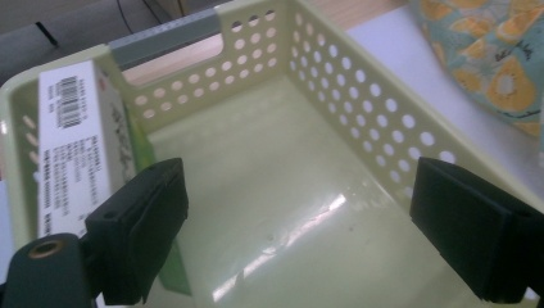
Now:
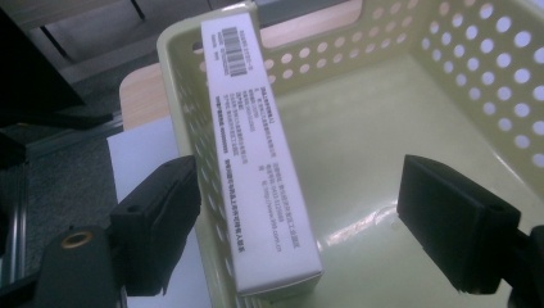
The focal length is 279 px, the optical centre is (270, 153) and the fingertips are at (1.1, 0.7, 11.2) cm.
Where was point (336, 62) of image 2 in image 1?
[214, 89]
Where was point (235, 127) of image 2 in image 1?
[60, 180]
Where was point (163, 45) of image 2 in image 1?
[3, 98]
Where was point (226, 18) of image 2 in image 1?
[67, 67]
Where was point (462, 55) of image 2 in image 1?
[317, 75]
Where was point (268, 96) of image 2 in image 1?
[99, 144]
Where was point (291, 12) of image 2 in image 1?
[150, 51]
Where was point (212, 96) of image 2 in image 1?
[41, 151]
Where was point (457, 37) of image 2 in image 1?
[310, 60]
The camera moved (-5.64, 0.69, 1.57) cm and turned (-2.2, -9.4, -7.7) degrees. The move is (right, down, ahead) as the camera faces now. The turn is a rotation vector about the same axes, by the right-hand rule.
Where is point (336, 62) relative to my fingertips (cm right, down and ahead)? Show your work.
Same point in image 1: (214, 89)
Lens distortion: small
Corrected for the turn = (214, 89) rotated by (2.2, 9.4, 7.7) degrees = (270, 75)
Shift in x = 270 − 336 = -66 px
Pixels from centre = 270 − 270 = 0 px
Depth = (focal length × move right − pixels from centre × move ahead) ÷ shift = (279 × (-5.64) − 0 × 1.57) ÷ (-66) = (-1573.56 − 0) ÷ (-66) = -1573.56 ÷ (-66) = 23.8 cm
Right of the camera = (x − centre x) × depth ÷ focal length = (336 − 270) × 23.8 ÷ 279 = 5.6 cm
Down from the camera = (y − centre y) × depth ÷ focal length = (62 − 153) × 23.8 ÷ 279 = -7.8 cm
Offset = (right, down, depth) − fingertips = (5.6, -7.8, 23.8) − (1.1, 0.7, 11.2) = (4.5, -8.5, 12.6) cm
Between the fingers? no
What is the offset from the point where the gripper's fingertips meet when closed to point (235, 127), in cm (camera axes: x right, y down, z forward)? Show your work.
Same point in image 1: (60, 180)
Lens distortion: small
Corrected for the turn = (60, 180) rotated by (2.2, 9.4, 7.7) degrees = (124, 144)
Shift in x = 124 − 235 = -111 px
Pixels from centre = 124 − 270 = -146 px
Depth = (focal length × move right − pixels from centre × move ahead) ÷ shift = (279 × (-5.64) − (-146) × 1.57) ÷ (-111) = (-1573.56 − (-229.22)) ÷ (-111) = -1344.34 ÷ (-111) = 12.1 cm
Right of the camera = (x − centre x) × depth ÷ focal length = (235 − 270) × 12.1 ÷ 279 = -1.5 cm
Down from the camera = (y − centre y) × depth ÷ focal length = (127 − 153) × 12.1 ÷ 279 = -1.1 cm
Offset = (right, down, depth) − fingertips = (-1.5, -1.1, 12.1) − (1.1, 0.7, 11.2) = (-2.6, -1.8, 0.9) cm
Between the fingers? maybe
